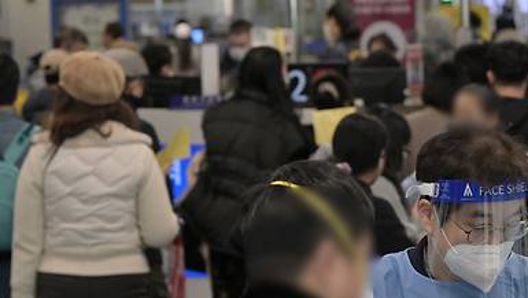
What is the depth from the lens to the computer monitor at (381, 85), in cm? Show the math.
Edge pixels: (350, 85), (406, 85)
Actual size parallel to the image plane ≈ 30.4 cm
Size in pixels = 406 - 350 = 56 px
Focal length ≈ 3480 px
Distance = focal length · actual size / size in pixels = 3480 · 30.4 / 56 = 1889.1 cm
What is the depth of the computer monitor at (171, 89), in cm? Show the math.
Edge pixels: (143, 92), (200, 92)
Actual size parallel to the image plane ≈ 34.4 cm
Size in pixels = 200 - 143 = 57 px
Distance = focal length · actual size / size in pixels = 3480 · 34.4 / 57 = 2100.2 cm
